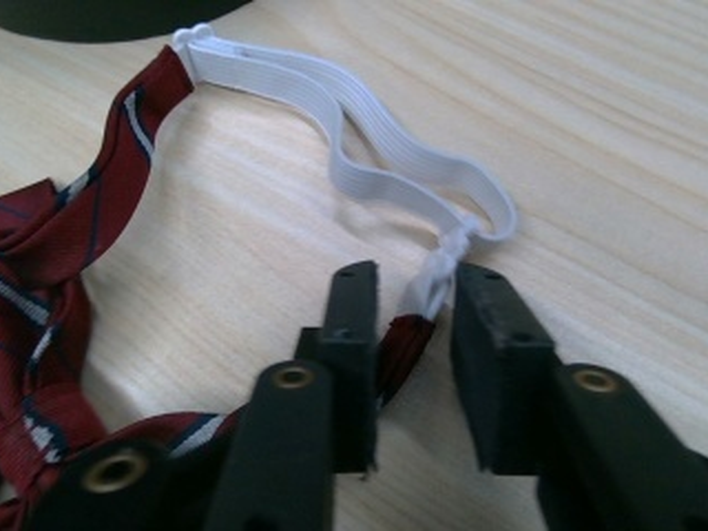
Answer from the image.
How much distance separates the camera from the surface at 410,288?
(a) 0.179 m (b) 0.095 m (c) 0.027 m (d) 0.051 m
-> (b) 0.095 m
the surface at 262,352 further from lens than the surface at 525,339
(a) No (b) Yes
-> (b) Yes
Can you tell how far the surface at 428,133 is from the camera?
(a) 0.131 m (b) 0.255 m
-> (a) 0.131 m
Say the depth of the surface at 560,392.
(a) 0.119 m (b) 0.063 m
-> (b) 0.063 m
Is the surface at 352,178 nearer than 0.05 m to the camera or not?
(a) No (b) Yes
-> (a) No
